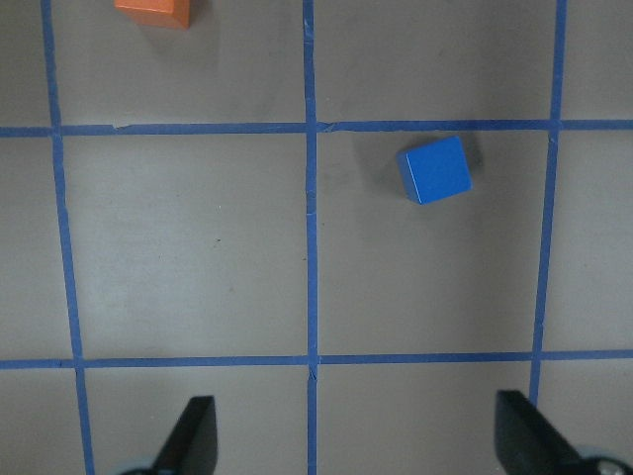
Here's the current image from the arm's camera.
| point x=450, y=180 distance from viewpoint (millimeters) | 407 |
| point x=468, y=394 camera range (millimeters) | 497 |
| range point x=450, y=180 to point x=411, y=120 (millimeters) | 79 |
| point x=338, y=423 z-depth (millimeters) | 500 |
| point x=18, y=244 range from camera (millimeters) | 461 |
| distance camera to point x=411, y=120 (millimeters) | 447 |
